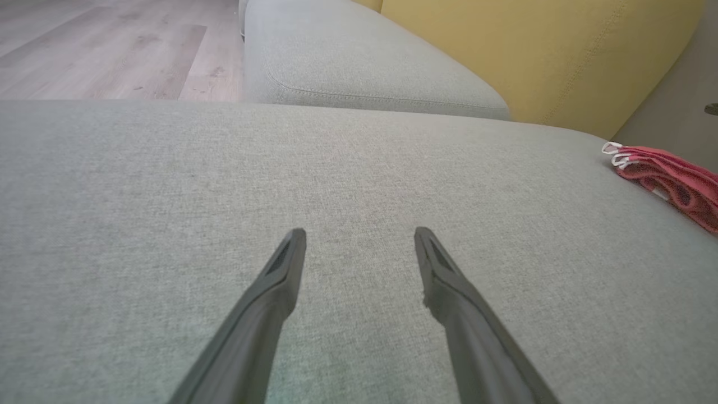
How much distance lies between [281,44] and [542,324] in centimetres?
62.7

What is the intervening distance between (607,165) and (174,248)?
1.544 ft

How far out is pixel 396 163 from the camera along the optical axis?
228mm

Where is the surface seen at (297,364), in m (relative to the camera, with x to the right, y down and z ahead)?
(-0.025, 0.060, 0.109)

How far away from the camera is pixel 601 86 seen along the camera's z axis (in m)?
0.56

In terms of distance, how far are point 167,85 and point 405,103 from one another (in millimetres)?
1063

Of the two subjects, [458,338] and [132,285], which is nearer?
[458,338]

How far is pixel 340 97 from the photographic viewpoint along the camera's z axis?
46.0 cm

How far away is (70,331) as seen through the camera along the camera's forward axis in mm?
100

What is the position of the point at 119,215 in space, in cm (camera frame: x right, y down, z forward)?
(-12.8, 0.0, 14.1)

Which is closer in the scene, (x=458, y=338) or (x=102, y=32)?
(x=458, y=338)

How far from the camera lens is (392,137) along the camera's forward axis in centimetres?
26.9

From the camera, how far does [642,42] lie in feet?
1.65

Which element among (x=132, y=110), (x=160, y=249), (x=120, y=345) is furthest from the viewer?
(x=132, y=110)

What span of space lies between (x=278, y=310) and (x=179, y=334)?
61 mm

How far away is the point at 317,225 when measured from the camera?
161 millimetres

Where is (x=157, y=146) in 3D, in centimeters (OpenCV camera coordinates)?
(-14.4, -4.9, 19.1)

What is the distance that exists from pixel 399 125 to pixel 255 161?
0.548 ft

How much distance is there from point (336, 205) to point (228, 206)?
0.211 ft

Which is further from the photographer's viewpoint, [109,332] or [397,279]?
[397,279]

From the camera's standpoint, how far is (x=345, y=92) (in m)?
0.46

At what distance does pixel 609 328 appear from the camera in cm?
15.3

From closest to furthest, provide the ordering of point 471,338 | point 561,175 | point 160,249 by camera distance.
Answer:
point 471,338, point 160,249, point 561,175
